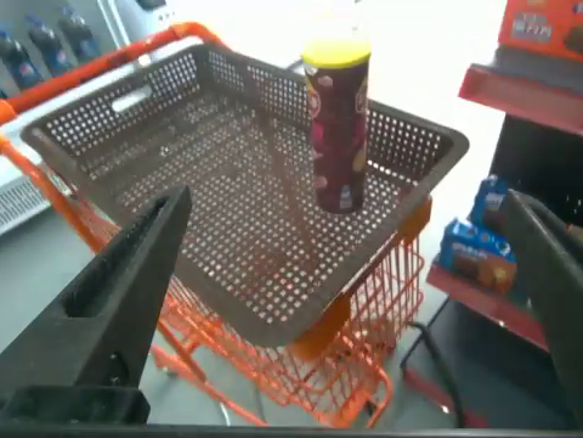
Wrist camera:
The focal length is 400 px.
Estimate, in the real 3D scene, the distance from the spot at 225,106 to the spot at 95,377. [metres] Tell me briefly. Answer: The estimated distance from the spot at 95,377 to the spot at 225,106 is 0.685 metres.
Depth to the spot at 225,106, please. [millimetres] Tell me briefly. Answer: The range from the camera to the spot at 225,106 is 716 millimetres.
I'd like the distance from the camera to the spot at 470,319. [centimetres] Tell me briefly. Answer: Measured from the camera, the spot at 470,319 is 107.1 centimetres away.
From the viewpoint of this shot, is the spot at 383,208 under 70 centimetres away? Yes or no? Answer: Yes.
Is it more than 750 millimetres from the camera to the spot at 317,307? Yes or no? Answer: No.
